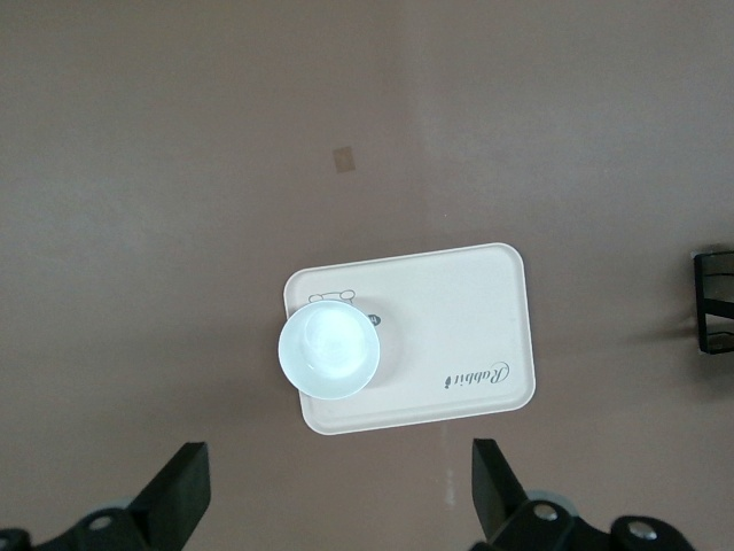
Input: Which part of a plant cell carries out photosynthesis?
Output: The chloroplast
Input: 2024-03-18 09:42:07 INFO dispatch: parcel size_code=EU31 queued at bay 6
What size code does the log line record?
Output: EU31
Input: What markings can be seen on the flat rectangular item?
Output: It has the word "Rabbit" in dark lettering, upside down in this view, and part of a line drawing near one corner.
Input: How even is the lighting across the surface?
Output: The lighting is fairly soft, with faint shadows and somewhat darker areas in places.
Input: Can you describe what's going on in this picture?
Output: A view from above shows a white tray with rounded corners on a plain brownish surface, with a pale blue, round, bowl-like cup resting over its left side. Two dark gripper fingers reach in from the bottom, and part of a black object shows at the right edge.
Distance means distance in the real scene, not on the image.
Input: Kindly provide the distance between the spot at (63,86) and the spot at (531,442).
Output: 75.3 cm
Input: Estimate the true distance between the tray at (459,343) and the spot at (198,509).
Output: 46.6 cm
